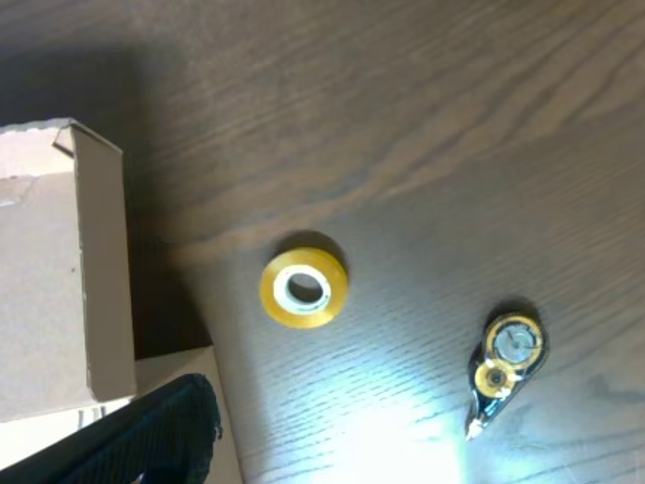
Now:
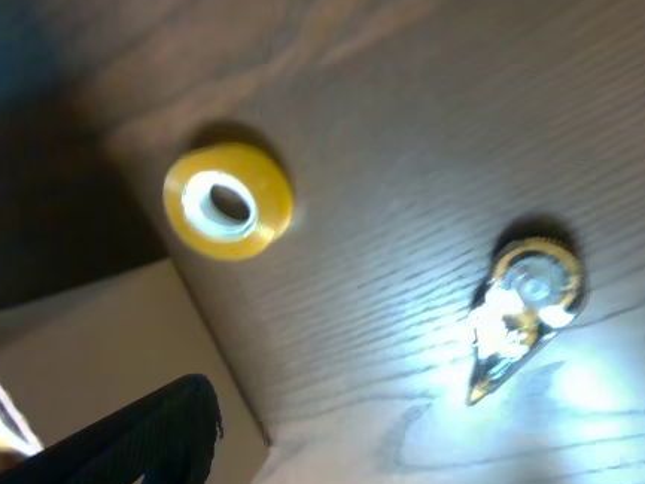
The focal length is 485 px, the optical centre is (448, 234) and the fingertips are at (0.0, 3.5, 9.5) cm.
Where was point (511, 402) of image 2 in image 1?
[495, 440]
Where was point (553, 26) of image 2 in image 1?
[524, 184]
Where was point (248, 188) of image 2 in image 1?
[324, 276]
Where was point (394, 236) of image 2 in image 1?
[417, 313]
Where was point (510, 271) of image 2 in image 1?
[498, 336]
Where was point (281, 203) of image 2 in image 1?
[342, 290]
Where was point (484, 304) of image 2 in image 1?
[480, 361]
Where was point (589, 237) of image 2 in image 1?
[547, 313]
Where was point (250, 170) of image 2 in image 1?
[327, 265]
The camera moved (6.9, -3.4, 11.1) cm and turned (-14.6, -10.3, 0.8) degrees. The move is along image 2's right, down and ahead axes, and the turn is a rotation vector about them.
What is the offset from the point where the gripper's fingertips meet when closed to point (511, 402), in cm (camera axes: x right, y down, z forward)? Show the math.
In image 1: (495, 440)
Lens distortion: small
Without the rotation = (495, 440) rotated by (14.6, 10.3, -0.8) degrees = (581, 309)
Disparity in y = 309 - 402 = -93 px
Pixels from centre = 309 - 234 = 75 px
Depth = (focal length * move down - pixels from centre * move ahead) / disparity = (485 * (-3.4) - 75 * 11.1) / (-93) = (-1649 - 832.5) / (-93) = -2481.5 / (-93) = 26.7 cm
Right of the camera = (x - centre x) * depth / focal length = (511 - 448) * 26.7 / 485 = 3.5 cm
Down from the camera = (y - centre y) * depth / focal length = (402 - 234) * 26.7 / 485 = 9.2 cm
Offset = (right, down, depth) - fingertips = (3.5, 9.2, 26.7) - (0.0, 3.5, 9.5) = (3.5, 5.7, 17.2) cm
Is that point where the fingertips would close? no
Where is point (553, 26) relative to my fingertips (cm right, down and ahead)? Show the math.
In image 1: (524, 184)
Lens distortion: small
Without the rotation = (524, 184) rotated by (14.6, 10.3, -0.8) degrees = (624, 45)
Disparity in x = 624 - 553 = 71 px
Pixels from centre = 624 - 448 = 176 px
Depth = (focal length * move right - pixels from centre * move ahead) / disparity = (485 * 6.9 - 176 * 11.1) / 71 = (3346.5 - 1953.6) / 71 = 1392.9 / 71 = 19.6 cm
Right of the camera = (x - centre x) * depth / focal length = (553 - 448) * 19.6 / 485 = 4.2 cm
Down from the camera = (y - centre y) * depth / focal length = (26 - 234) * 19.6 / 485 = -8.4 cm
Offset = (right, down, depth) - fingertips = (4.2, -8.4, 19.6) - (0.0, 3.5, 9.5) = (4.2, -11.9, 10.1) cm
Is that point where the fingertips would close? no
